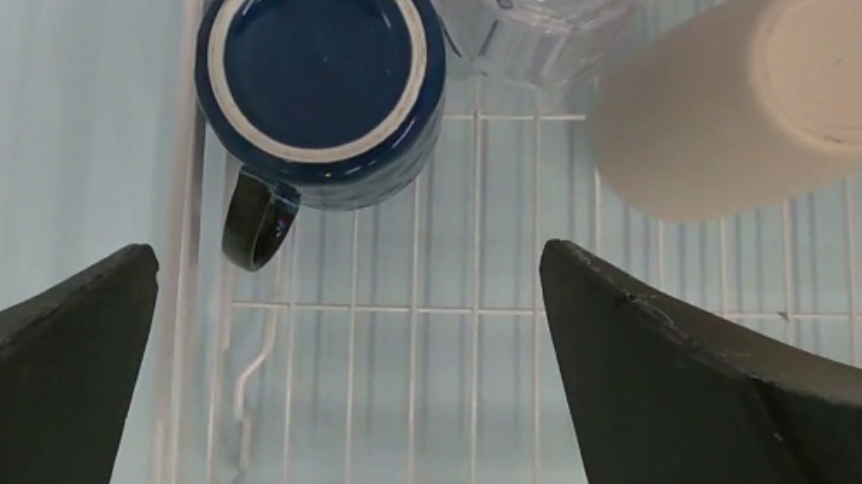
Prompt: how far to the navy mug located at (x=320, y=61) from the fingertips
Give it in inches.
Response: 3.4in

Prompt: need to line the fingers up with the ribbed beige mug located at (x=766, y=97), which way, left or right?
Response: right

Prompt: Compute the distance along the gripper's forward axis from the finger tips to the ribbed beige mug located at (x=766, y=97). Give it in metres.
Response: 0.053m

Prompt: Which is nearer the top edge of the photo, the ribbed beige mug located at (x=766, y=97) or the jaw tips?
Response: the ribbed beige mug located at (x=766, y=97)

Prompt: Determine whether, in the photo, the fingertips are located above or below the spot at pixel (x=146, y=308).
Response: above

